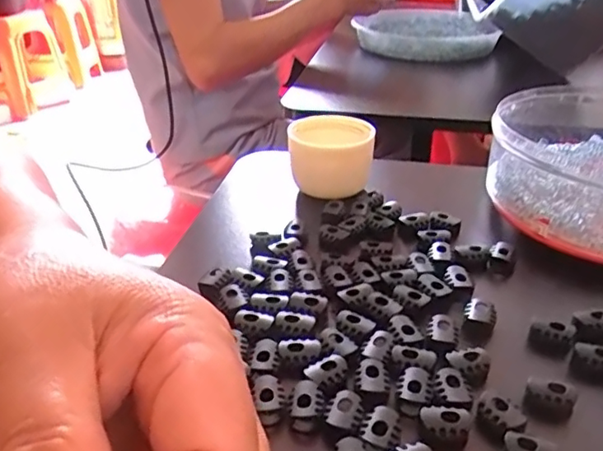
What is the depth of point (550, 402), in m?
0.26
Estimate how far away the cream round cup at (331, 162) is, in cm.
45.7
